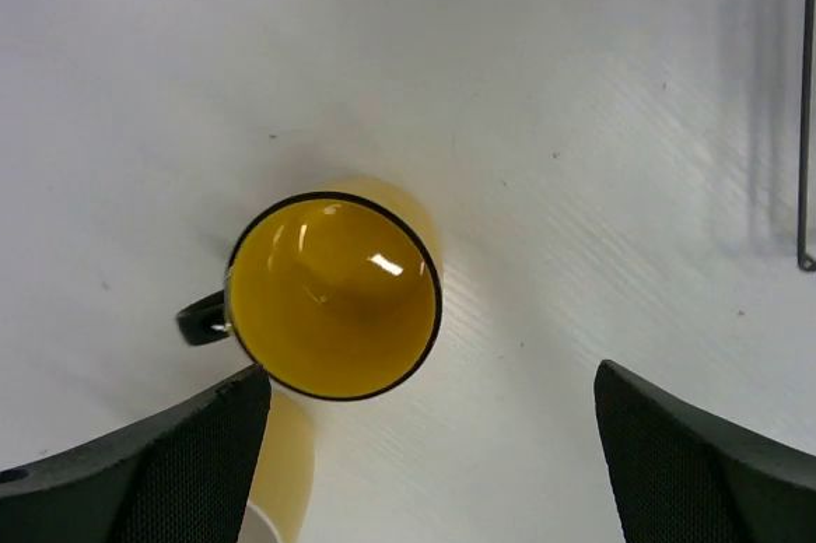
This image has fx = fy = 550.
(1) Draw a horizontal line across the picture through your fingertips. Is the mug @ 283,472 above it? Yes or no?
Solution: No.
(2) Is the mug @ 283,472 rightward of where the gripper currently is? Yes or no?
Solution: no
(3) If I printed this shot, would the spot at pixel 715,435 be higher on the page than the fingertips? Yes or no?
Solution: No.
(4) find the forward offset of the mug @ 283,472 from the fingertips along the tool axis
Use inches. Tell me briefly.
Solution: 1.1 inches from the fingertips.
